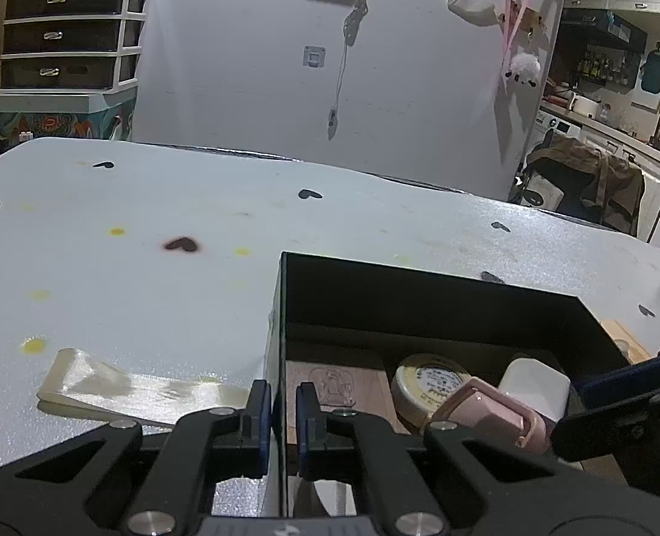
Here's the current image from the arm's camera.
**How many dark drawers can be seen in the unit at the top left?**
Three dark drawers are visible there.

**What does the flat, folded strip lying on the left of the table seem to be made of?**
It looks like a shiny, satin-like fabric.

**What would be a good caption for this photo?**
A robot gripper reaches over the edge of an open container holding small items on a speckled white table.

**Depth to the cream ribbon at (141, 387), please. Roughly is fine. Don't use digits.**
Nine inches.

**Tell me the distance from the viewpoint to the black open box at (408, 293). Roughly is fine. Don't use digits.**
Ten inches.

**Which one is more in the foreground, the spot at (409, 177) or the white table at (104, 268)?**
The white table at (104, 268).

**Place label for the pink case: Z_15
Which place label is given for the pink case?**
Z_15

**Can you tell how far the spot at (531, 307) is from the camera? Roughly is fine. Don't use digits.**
Eleven inches.

